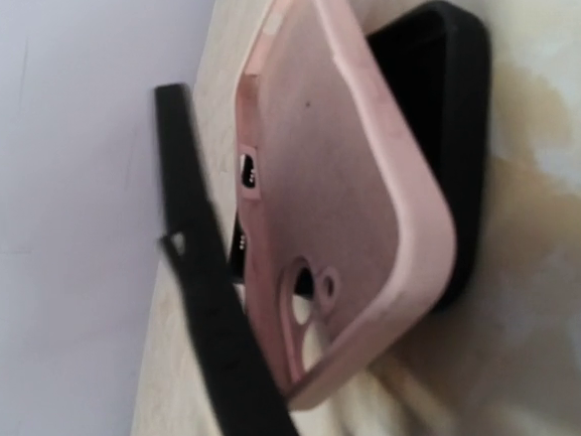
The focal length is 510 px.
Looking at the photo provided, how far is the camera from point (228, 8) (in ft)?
1.378

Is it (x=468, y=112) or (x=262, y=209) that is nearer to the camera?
(x=468, y=112)

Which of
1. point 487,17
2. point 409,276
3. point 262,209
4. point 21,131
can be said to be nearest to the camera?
point 409,276

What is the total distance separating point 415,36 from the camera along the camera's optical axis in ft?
0.406

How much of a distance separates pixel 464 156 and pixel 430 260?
3.0cm

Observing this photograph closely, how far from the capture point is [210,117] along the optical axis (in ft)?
1.320

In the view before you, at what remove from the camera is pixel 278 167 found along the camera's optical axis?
0.175 meters

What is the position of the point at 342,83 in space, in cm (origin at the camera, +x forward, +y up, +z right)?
(13.8, 3.7, 1.4)

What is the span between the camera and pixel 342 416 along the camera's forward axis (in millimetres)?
145

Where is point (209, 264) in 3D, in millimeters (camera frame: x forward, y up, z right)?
(108, -10, -17)

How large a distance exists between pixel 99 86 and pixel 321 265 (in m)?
0.459

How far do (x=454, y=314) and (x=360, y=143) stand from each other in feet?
0.150

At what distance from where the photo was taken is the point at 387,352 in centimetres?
13.1

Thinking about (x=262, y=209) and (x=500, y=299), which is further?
(x=262, y=209)

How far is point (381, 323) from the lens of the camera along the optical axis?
3.67 inches

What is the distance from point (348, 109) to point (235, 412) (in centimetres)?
8.2

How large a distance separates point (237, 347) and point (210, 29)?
0.443m

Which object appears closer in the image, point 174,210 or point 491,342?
point 491,342

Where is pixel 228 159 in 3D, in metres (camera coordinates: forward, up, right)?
(0.324, 0.037, -0.040)

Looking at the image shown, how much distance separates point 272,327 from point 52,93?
45.5 cm

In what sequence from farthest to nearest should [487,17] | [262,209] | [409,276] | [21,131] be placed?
[21,131] → [262,209] → [487,17] → [409,276]

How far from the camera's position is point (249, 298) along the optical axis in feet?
0.505

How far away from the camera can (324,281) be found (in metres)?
0.130
